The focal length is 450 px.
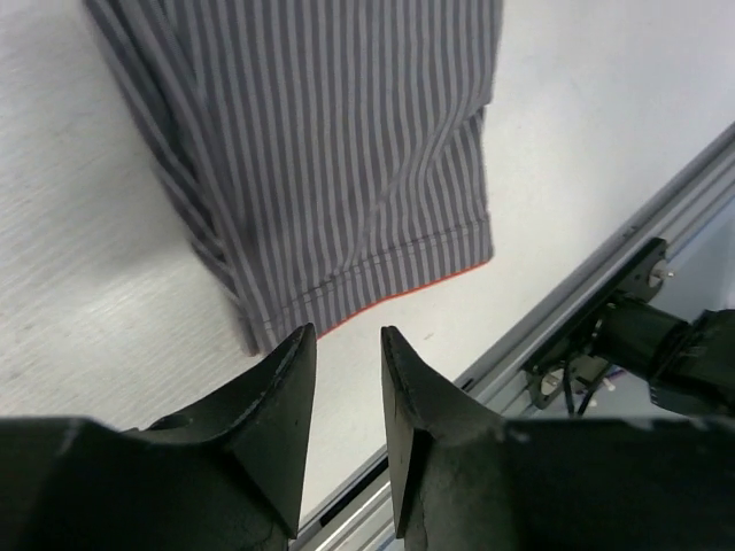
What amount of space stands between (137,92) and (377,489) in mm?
296

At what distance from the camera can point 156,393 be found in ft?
0.669

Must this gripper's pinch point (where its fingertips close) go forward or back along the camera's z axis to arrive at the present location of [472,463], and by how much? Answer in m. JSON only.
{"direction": "back", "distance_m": 0.111}

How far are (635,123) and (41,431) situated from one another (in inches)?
15.99

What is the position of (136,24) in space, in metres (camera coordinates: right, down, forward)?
(-0.077, -0.087, 0.151)

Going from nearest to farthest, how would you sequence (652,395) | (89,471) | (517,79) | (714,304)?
1. (89,471)
2. (517,79)
3. (652,395)
4. (714,304)

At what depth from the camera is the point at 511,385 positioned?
15.22 inches

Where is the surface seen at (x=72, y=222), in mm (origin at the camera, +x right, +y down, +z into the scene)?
(-106, -21, 162)

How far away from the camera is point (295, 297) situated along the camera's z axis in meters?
0.226

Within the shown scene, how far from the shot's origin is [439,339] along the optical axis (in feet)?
0.998

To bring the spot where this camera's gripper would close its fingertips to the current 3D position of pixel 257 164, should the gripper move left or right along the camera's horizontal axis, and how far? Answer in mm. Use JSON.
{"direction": "left", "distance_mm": 41}

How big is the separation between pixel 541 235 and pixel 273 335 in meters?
0.209

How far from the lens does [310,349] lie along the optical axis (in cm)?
13.1

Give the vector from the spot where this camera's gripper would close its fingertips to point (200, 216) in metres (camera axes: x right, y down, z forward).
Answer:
(-0.063, -0.044, 0.037)

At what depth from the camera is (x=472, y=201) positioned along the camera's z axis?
25.0cm

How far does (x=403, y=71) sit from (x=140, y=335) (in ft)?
0.555

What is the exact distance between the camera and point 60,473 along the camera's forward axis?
31 millimetres

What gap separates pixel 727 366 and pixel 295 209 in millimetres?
321

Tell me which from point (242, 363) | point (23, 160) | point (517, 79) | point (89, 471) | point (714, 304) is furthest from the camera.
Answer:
point (714, 304)

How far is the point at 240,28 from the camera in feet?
0.554

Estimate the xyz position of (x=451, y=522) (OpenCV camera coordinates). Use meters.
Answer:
(0.009, 0.026, 0.048)

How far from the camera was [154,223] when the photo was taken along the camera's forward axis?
6.99 inches

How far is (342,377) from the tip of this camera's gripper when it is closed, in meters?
0.124

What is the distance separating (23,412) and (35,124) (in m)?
0.110

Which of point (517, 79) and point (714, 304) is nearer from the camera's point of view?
point (517, 79)

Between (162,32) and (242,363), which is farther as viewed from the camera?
(242,363)

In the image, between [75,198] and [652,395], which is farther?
[652,395]
